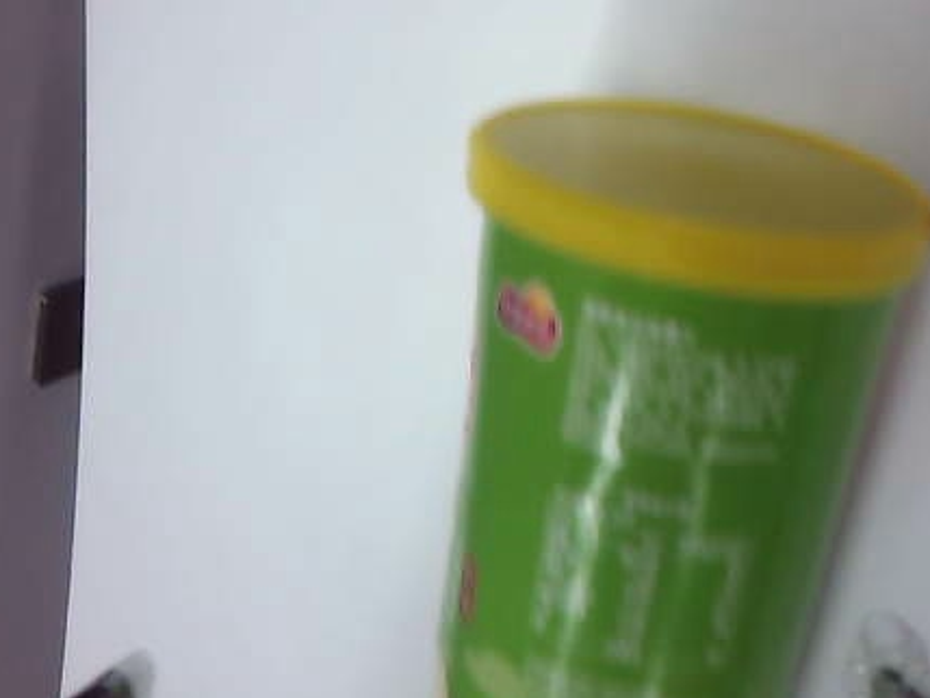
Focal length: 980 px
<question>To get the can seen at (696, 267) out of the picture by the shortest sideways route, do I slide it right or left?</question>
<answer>Right.</answer>
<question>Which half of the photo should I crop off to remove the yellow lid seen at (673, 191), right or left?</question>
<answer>Right.</answer>
